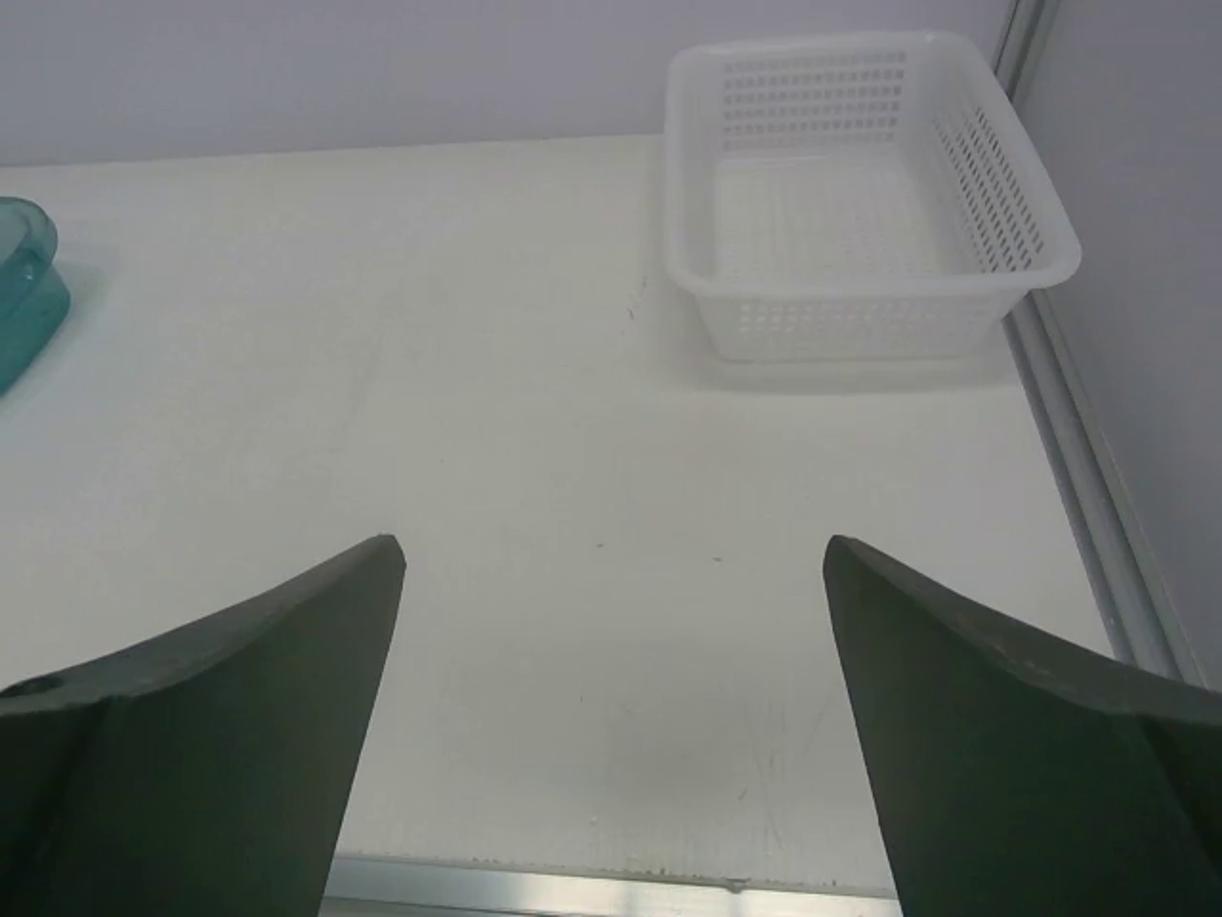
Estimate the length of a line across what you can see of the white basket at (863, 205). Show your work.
Physical span ~ 27.1 cm
Opposite edges: (667, 200), (1053, 191)
Span in pixels = sqrt((1053 - 667)**2 + (200 - 191)**2) = 386 px
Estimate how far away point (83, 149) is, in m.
0.882
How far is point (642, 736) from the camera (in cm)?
42.3
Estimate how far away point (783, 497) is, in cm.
51.8
